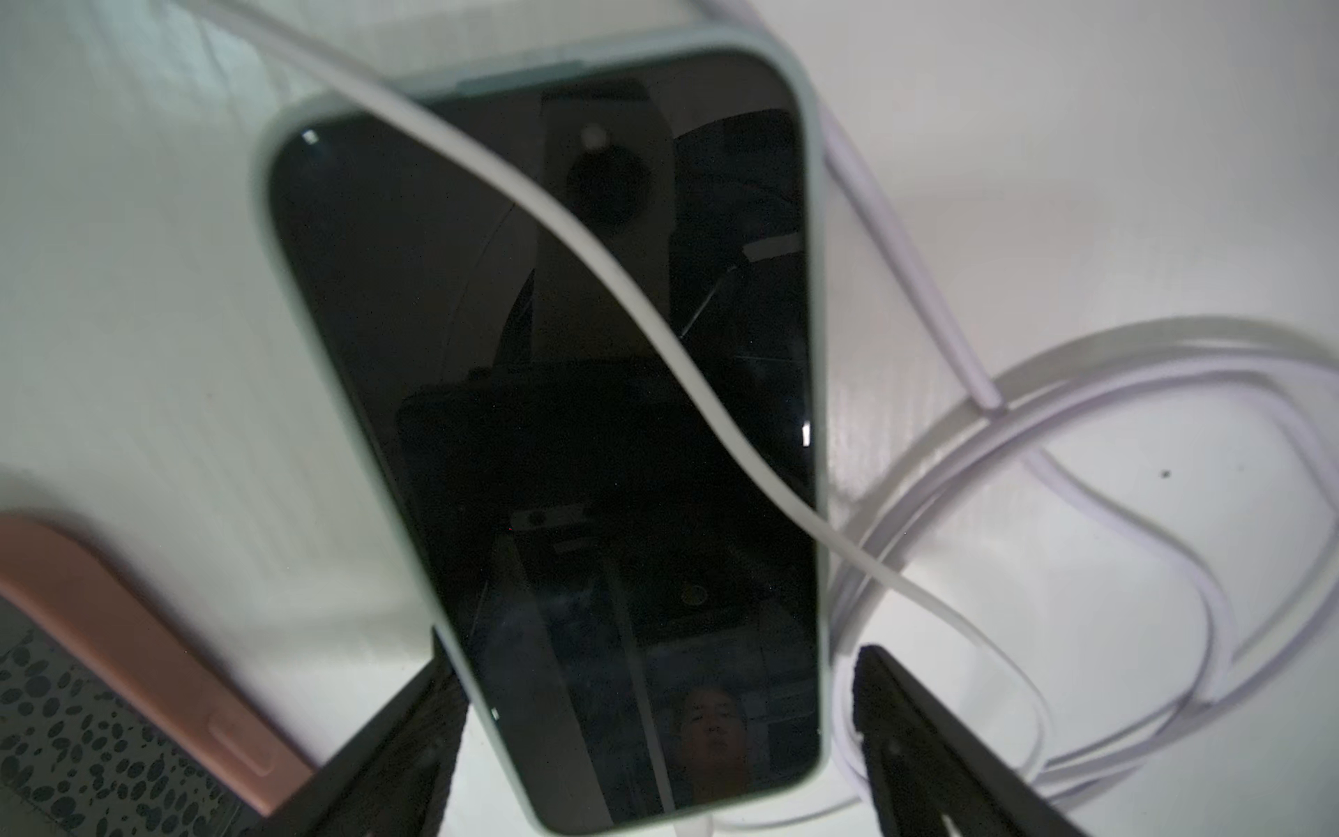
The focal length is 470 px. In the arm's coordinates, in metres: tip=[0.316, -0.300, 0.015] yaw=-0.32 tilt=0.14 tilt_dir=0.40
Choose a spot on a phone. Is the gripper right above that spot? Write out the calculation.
Phone: at (625, 577)
Spot straight below the gripper: (663, 666)
Offset right in the image ~ -0.007 m
Offset up in the image ~ 0.022 m
Image right, in the arm's axes = (cos(yaw), sin(yaw)) = (cos(-0.32), sin(-0.32)) = (0.949, -0.315)
Image up, in the arm's axes = (-sin(yaw), cos(yaw)) = (0.315, 0.949)
Move = offset right * image right + offset up * image up = -0.007 * (0.949, -0.315) + 0.022 * (0.315, 0.949) = (0.000, 0.023) m
New position = tip + move = (0.316, -0.300) + (0.000, 0.023) = (0.316, -0.277) m
Length of the move = sqrt(0.000**2 + 0.023**2) = 0.023 m
Lined up (within 0.02 m)? 0.023 >= 0.02, so no
